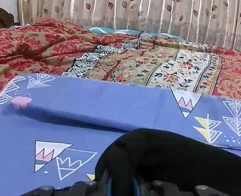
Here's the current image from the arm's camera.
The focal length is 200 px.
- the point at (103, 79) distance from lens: 588 millimetres
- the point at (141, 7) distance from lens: 1133 millimetres
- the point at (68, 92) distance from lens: 545 millimetres
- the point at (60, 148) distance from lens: 383 millimetres
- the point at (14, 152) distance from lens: 357 millimetres
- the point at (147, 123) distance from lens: 449 millimetres
